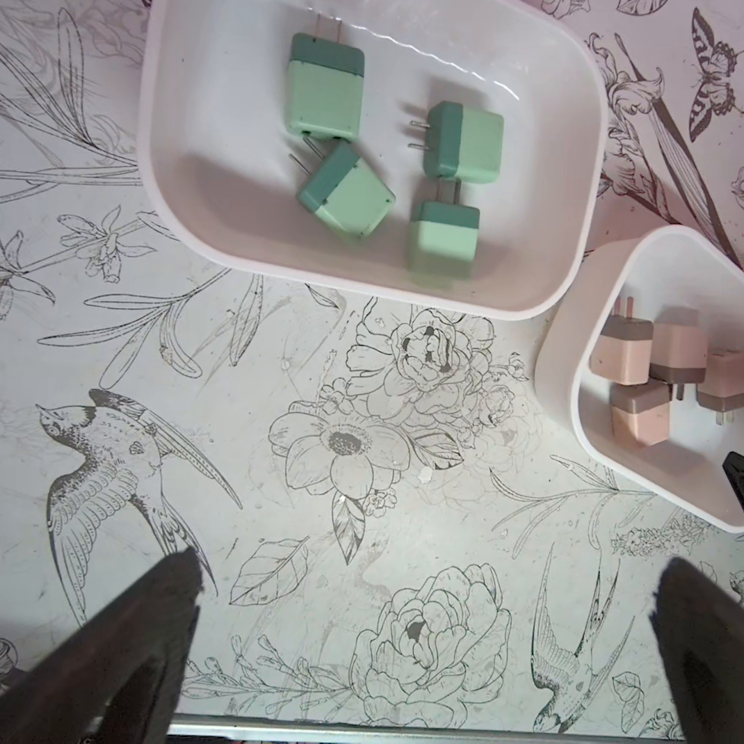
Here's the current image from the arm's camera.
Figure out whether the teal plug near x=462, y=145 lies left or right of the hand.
right
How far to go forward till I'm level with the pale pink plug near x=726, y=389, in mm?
275 mm
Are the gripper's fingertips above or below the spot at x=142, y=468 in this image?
below
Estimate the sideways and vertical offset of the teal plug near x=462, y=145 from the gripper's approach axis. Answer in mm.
right 21 mm, then up 46 mm
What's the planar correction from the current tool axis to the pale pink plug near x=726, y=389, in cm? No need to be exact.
right 26 cm, then down 15 cm
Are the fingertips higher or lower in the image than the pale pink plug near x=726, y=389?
lower
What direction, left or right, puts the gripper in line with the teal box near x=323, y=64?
left
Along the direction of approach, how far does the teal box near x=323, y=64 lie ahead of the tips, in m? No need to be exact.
0.23 m
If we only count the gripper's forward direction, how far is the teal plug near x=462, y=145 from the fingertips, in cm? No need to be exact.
25 cm
